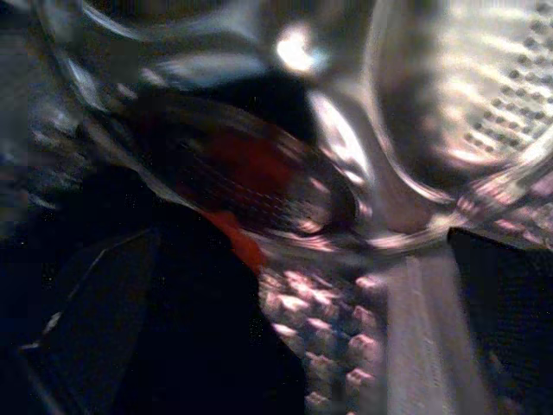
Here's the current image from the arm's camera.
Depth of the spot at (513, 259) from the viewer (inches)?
3.1 in
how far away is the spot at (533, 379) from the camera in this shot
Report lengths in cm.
7.6 cm
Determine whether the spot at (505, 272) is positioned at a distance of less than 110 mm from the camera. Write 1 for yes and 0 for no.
1
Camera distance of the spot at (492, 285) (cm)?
8.5 cm
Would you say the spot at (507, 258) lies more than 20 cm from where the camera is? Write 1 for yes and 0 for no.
0
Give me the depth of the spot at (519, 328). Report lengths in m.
0.078 m
